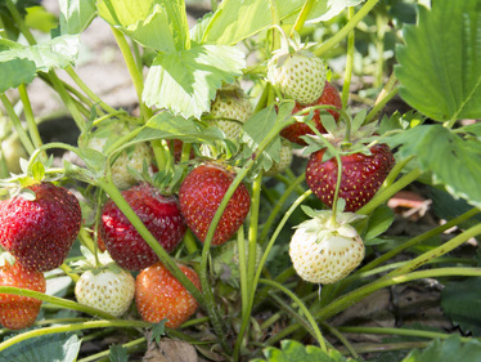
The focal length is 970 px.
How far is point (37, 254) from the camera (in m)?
0.380
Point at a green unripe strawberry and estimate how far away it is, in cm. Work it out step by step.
Position in the image: (106, 289)
Opposite edges: (75, 286), (134, 291)
Apparent size = √((134 - 75)² + (291 - 286)²) = 59 px
Physical size ≈ 2.4 cm
Depth = focal length × physical size / apparent size = 970 × 2.4 / 59 = 39.5 cm
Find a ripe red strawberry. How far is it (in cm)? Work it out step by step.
Position in the image: (353, 175)
Opposite edges: (308, 183), (394, 165)
Apparent size = √((394 - 308)² + (183 - 165)²) = 88 px
Physical size ≈ 3.3 cm
Depth = focal length × physical size / apparent size = 970 × 3.3 / 88 = 36.4 cm
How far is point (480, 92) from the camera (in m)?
0.331
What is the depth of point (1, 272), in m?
0.400
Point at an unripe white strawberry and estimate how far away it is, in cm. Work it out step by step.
Position in the image: (326, 247)
Opposite edges: (296, 272), (358, 217)
Apparent size = √((358 - 296)² + (272 - 217)²) = 83 px
Physical size ≈ 3.0 cm
Depth = focal length × physical size / apparent size = 970 × 3.0 / 83 = 35.1 cm
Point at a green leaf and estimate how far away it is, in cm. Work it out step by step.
Position in the image: (190, 77)
Opposite edges: (143, 98), (243, 56)
Apparent size = √((243 - 143)² + (98 - 56)²) = 108 px
Physical size ≈ 3.9 cm
Depth = focal length × physical size / apparent size = 970 × 3.9 / 108 = 35.0 cm
